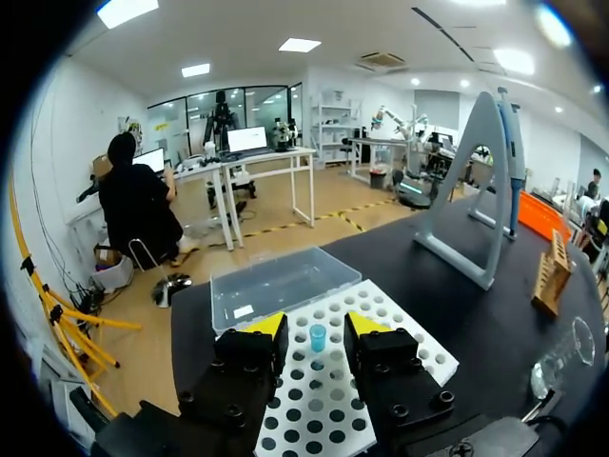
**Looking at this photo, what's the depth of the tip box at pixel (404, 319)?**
12.6 centimeters from the camera.

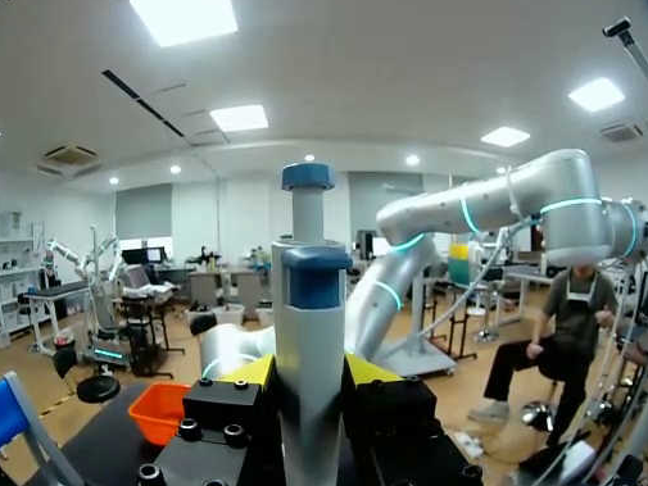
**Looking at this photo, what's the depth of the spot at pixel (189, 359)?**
235.3 centimeters from the camera.

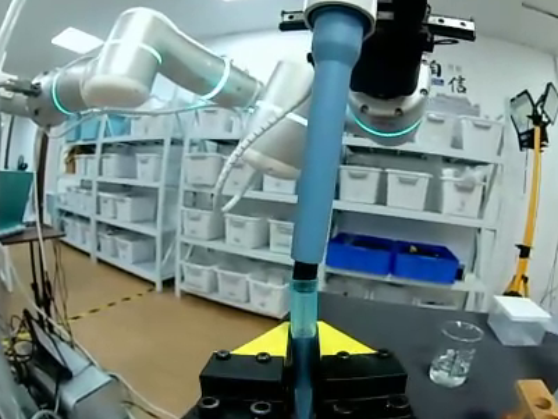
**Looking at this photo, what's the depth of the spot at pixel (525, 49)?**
165.9 centimeters from the camera.

